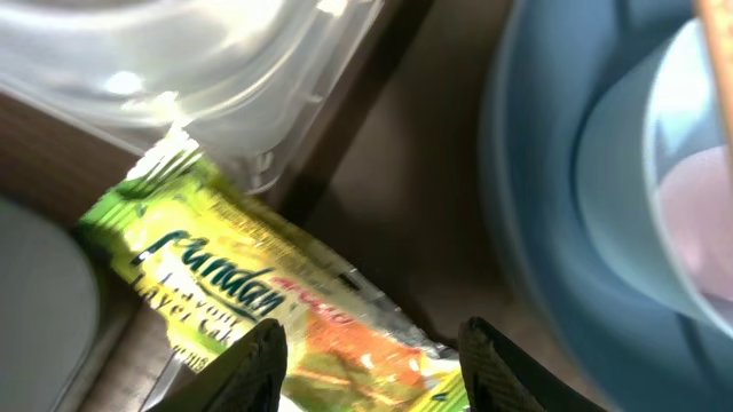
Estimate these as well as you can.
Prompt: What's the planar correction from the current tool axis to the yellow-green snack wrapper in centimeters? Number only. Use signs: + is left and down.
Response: 3.7, -1.4

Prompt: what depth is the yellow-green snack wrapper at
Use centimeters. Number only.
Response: 9.8

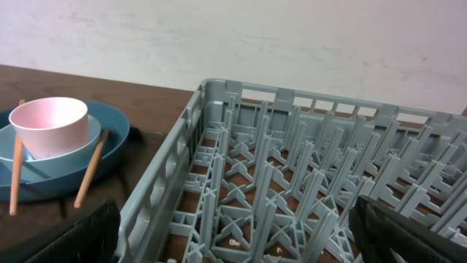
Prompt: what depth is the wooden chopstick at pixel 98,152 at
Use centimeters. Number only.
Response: 28.4

